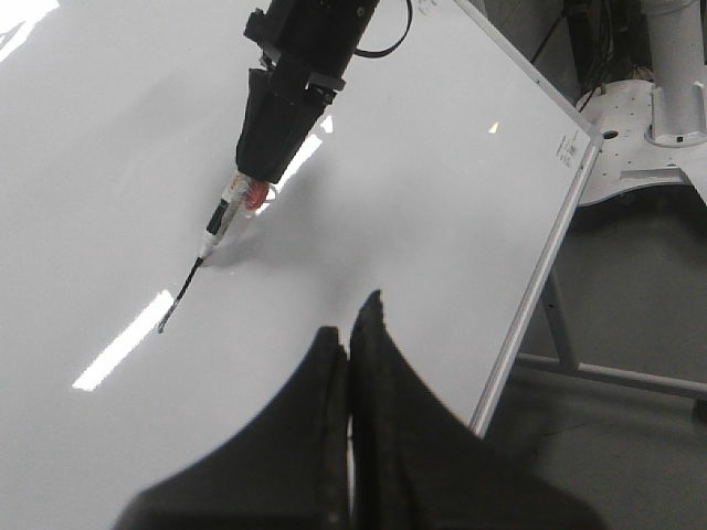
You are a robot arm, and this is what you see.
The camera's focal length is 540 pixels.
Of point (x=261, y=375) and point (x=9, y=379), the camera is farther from point (x=261, y=375).
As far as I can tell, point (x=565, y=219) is 67.6 cm from the camera.
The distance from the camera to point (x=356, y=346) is 11.3 cm.
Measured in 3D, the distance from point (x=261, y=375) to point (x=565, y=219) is 44.2 cm.
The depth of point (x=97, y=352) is 37.6 cm.
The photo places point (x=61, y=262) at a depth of 38.7 cm.
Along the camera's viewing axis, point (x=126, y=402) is 37.1 cm out.
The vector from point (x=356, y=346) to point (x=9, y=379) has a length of 32.3 cm.
